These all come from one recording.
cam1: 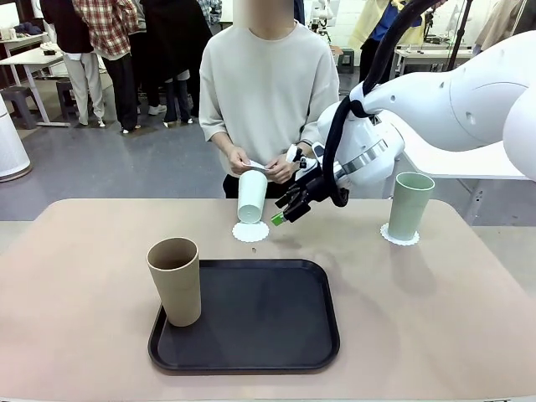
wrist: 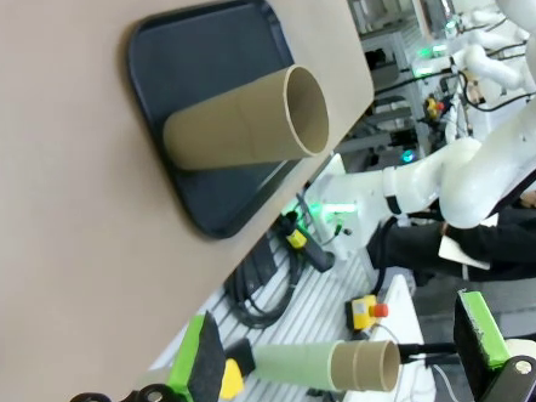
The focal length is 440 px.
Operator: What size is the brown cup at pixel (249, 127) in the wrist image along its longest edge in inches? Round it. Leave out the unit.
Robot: 7
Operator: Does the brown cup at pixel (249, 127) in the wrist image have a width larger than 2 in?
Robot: yes
